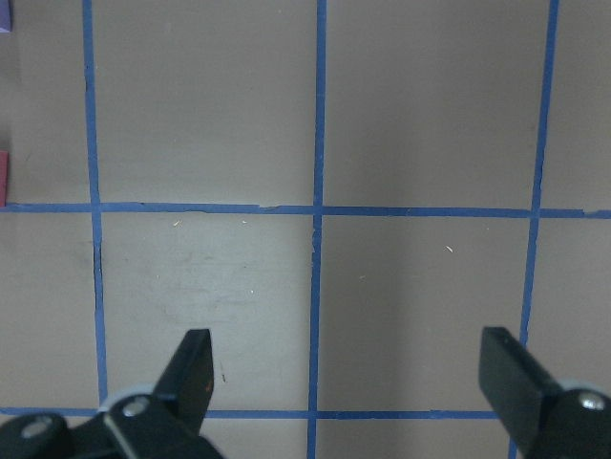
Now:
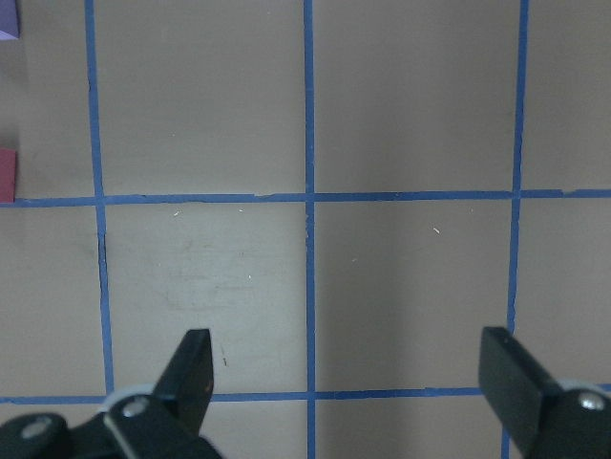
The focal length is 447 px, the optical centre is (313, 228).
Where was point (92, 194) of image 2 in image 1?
[87, 200]
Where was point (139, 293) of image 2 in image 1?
[136, 304]
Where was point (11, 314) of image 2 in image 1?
[2, 322]
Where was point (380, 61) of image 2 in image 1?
[397, 68]
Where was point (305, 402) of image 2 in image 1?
[305, 421]
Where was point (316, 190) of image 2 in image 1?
[324, 203]
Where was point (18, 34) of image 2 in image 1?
[10, 27]
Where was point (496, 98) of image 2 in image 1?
[519, 110]
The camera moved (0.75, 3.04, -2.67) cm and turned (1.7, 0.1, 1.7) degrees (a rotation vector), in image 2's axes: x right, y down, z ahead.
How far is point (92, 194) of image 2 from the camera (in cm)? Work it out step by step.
Match in image 1: (87, 200)
Lens distortion: small
Corrected for the turn = (87, 200) rotated by (-1.7, -0.1, -1.7) degrees = (86, 220)
Disparity in y = 220 - 194 = 26 px
Pixels from centre = 220 - 228 = -8 px
Depth = (focal length × move down - pixels from centre × move ahead) / disparity = (447 × 3.04 - (-8) × (-2.67)) / 26 = (1358.88 - 21.36) / 26 = 1337.52 / 26 = 51.4 cm
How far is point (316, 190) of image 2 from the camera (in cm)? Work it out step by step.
Match in image 1: (324, 203)
Lens distortion: small
Corrected for the turn = (324, 203) rotated by (-1.7, -0.1, -1.7) degrees = (323, 216)
Disparity in y = 216 - 190 = 26 px
Pixels from centre = 216 - 228 = -12 px
Depth = (focal length × move down - pixels from centre × move ahead) / disparity = (447 × 3.04 - (-12) × (-2.67)) / 26 = (1358.88 - 32.04) / 26 = 1326.84 / 26 = 51.0 cm
